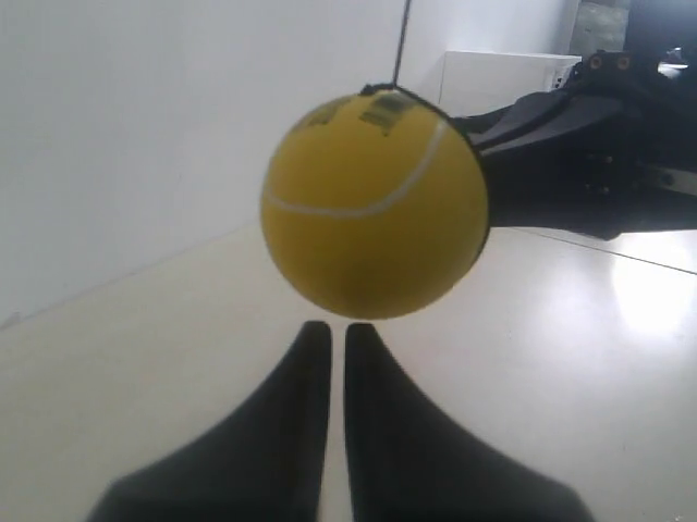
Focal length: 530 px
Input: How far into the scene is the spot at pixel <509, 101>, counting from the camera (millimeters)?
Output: 1136
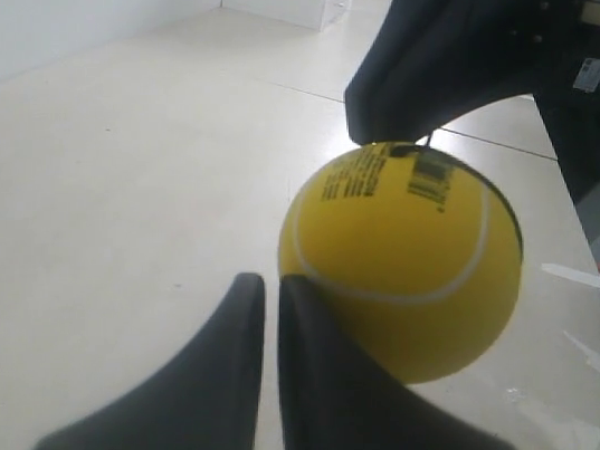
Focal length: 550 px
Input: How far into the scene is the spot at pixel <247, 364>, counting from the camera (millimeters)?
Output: 83
